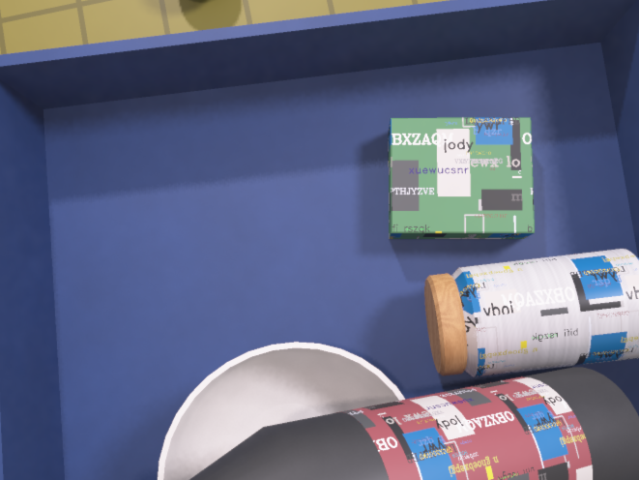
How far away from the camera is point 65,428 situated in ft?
1.401

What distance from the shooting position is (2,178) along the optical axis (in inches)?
15.39

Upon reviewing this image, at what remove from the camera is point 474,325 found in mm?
357

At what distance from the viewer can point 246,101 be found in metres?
0.449

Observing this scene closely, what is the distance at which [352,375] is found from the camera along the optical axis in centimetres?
38.1

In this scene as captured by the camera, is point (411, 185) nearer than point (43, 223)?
Yes

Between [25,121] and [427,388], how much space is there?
31.2 cm

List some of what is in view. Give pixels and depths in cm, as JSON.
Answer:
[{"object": "box", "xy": [460, 178], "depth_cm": 40.4}, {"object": "jar", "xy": [541, 314], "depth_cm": 35.5}]

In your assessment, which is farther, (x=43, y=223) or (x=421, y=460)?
(x=43, y=223)

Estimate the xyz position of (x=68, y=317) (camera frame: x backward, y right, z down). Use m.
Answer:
(-0.436, -0.166, 0.052)

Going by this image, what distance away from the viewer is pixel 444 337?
0.360 m

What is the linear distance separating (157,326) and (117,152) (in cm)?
12.2

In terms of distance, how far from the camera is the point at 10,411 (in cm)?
36.8

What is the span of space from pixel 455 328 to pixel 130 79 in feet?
0.842

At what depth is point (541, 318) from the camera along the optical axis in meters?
0.355

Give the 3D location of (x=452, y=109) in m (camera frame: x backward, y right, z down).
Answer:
(-0.440, 0.091, -0.088)

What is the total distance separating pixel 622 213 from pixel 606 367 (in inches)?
3.98

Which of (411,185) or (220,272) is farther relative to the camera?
(220,272)
